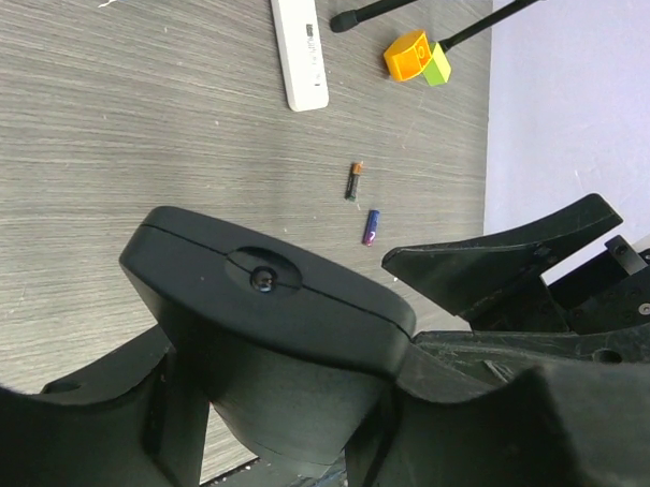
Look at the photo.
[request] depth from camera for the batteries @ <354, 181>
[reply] From where the picture was taken, the batteries @ <354, 181> are about 51.7 centimetres away.
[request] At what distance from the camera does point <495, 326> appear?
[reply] The z-distance from the camera to point <495, 326> is 27.6 centimetres.
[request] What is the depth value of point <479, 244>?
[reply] The image puts point <479, 244> at a depth of 26.1 centimetres.
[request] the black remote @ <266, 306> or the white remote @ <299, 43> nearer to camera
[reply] Between the black remote @ <266, 306> and the white remote @ <299, 43>, the lens is nearest to the black remote.
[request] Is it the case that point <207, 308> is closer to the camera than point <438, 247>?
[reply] Yes.
